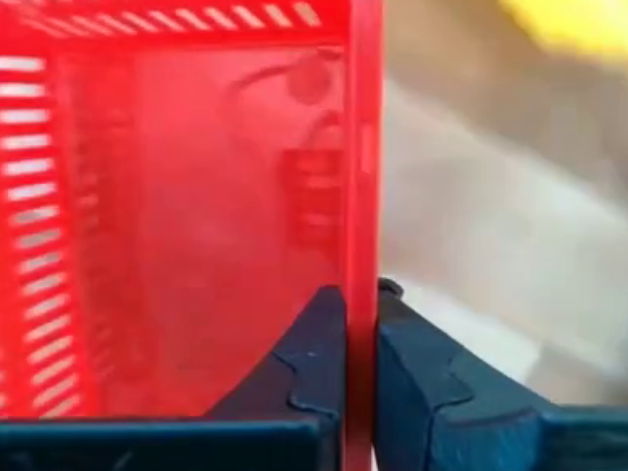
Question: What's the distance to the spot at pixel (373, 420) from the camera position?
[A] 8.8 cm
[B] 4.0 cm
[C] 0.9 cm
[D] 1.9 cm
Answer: A

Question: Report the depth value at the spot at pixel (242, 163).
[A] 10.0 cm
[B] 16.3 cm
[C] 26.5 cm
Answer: B

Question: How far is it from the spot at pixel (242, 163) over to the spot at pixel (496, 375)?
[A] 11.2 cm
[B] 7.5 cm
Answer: A

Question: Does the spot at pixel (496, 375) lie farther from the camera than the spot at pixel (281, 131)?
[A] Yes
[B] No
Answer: B

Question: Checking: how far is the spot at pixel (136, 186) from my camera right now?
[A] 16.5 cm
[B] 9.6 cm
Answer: A

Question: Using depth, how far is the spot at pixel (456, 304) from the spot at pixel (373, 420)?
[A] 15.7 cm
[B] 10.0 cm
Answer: B

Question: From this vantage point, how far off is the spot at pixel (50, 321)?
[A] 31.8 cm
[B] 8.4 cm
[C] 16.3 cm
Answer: C

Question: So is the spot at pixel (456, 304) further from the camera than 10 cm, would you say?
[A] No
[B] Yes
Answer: B

